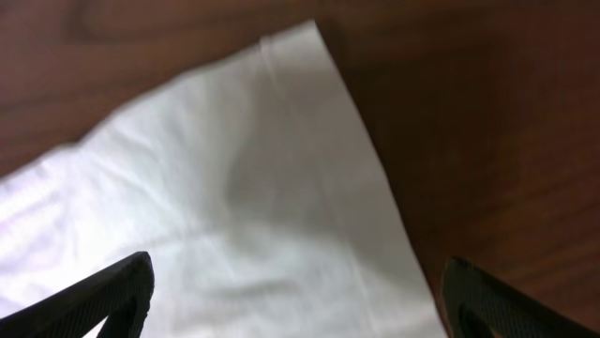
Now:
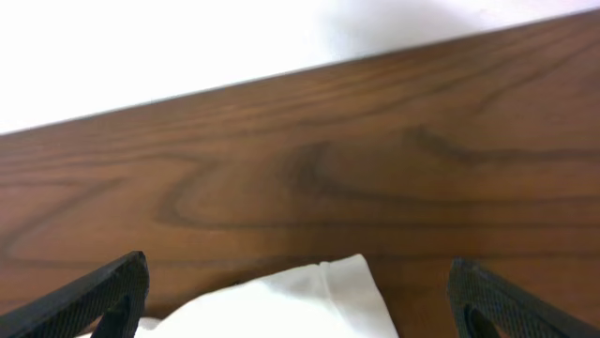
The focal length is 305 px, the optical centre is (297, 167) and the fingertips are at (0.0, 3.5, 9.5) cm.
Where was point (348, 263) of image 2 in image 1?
[298, 43]
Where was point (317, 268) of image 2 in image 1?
[258, 55]
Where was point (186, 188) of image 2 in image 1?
out of view
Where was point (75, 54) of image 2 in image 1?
out of view
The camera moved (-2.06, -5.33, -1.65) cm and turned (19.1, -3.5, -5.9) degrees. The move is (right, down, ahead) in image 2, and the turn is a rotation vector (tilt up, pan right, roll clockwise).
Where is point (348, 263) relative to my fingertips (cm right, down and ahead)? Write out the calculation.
In image 1: (298, 43)
Lens distortion: small
With the camera's turn undone = (298, 43) rotated by (-19.1, 3.5, 5.9) degrees = (323, 152)
Shift in y = 152 - 263 = -111 px
Pixels from centre = 152 - 167 = -15 px
Depth = (focal length · move down - pixels from centre · move ahead) / shift = (305 · (-5.33) - (-15) · (-1.65)) / (-111) = (-1625.65 - 24.75) / (-111) = -1650.4 / (-111) = 14.9 cm
Right of the camera = (x - centre x) · depth / focal length = (348 - 297) · 14.9 / 305 = 2.5 cm
Down from the camera = (y - centre y) · depth / focal length = (263 - 167) · 14.9 / 305 = 4.7 cm
From the fingertips = (right, down, depth) - fingertips = (2.5, 4.7, 14.9) - (0.0, 3.5, 9.5) = (2.5, 1.2, 5.4) cm
Would closing now pinch that exact spot? no
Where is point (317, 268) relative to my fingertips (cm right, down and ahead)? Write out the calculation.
In image 1: (258, 55)
Lens distortion: small
With the camera's turn undone = (258, 55) rotated by (-19.1, 3.5, 5.9) degrees = (285, 159)
Shift in y = 159 - 268 = -109 px
Pixels from centre = 159 - 167 = -8 px
Depth = (focal length · move down - pixels from centre · move ahead) / shift = (305 · (-5.33) - (-8) · (-1.65)) / (-109) = (-1625.65 - 13.2) / (-109) = -1638.85 / (-109) = 15.0 cm
Right of the camera = (x - centre x) · depth / focal length = (317 - 297) · 15.0 / 305 = 1.0 cm
Down from the camera = (y - centre y) · depth / focal length = (268 - 167) · 15.0 / 305 = 5.0 cm
From the fingertips = (right, down, depth) - fingertips = (1.0, 5.0, 15.0) - (0.0, 3.5, 9.5) = (1.0, 1.5, 5.5) cm
Would closing now pinch that exact spot? no
